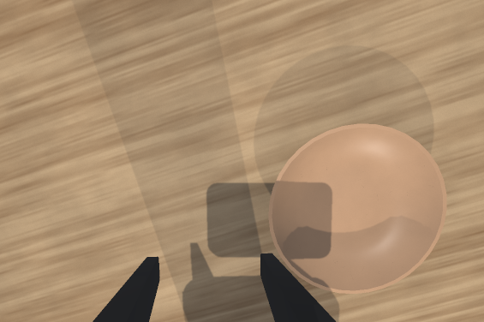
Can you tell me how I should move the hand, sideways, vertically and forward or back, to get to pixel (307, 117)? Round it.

9cm to the right, then 8cm up, then 14cm forward

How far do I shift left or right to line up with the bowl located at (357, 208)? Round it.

13cm to the right

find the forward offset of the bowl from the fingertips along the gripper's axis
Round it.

13cm

